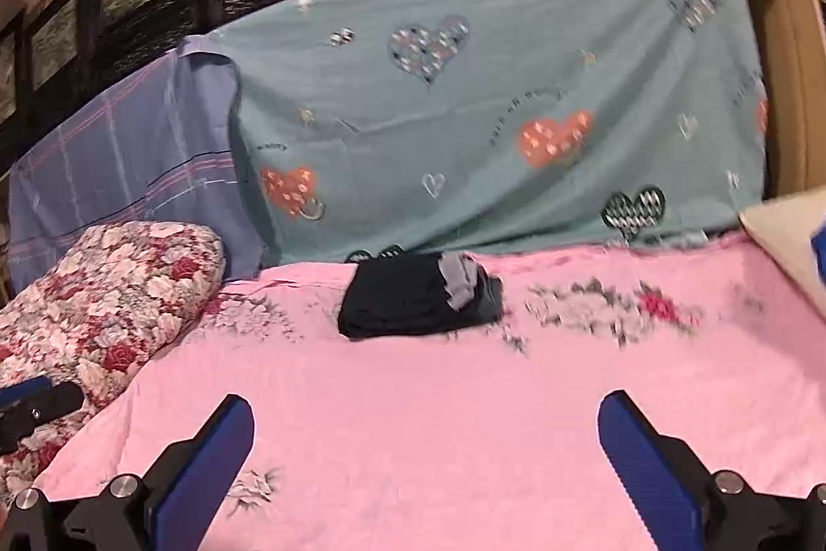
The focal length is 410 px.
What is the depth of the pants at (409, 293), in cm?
70.8
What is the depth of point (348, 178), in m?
0.87
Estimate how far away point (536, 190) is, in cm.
80.6
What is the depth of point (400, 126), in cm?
80.8
